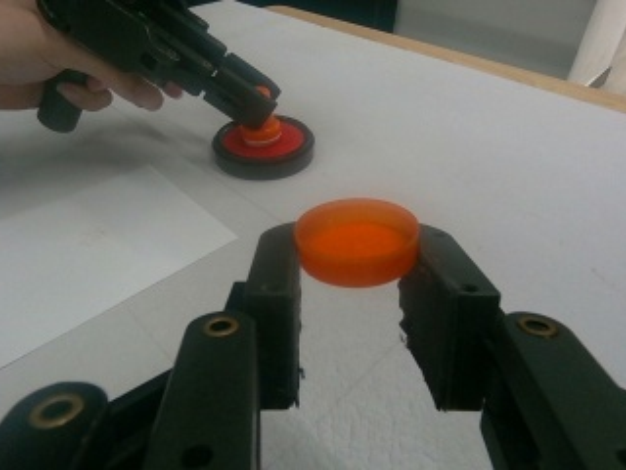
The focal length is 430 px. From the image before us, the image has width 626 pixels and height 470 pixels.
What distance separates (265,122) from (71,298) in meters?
0.150

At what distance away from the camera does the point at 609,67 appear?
201.4 centimetres

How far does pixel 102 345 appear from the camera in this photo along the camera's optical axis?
0.587 feet

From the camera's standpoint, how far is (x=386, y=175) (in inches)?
10.91

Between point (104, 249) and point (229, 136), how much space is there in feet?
0.376

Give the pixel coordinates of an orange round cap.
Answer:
(357, 241)

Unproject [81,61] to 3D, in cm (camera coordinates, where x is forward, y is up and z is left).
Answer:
(23.4, 9.6, 12.8)

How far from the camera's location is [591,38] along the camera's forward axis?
146.0 cm

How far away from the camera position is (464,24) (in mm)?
1600

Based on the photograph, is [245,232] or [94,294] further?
[245,232]

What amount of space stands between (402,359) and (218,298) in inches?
3.42

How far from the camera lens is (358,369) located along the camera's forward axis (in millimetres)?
170

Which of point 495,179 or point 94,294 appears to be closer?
point 94,294

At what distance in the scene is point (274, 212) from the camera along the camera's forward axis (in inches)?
9.74

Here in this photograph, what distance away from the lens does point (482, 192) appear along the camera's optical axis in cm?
26.2

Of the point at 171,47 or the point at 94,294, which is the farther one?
the point at 171,47

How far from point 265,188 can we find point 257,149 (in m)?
0.030

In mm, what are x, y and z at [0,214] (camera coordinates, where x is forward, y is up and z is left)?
(246, 12, 182)
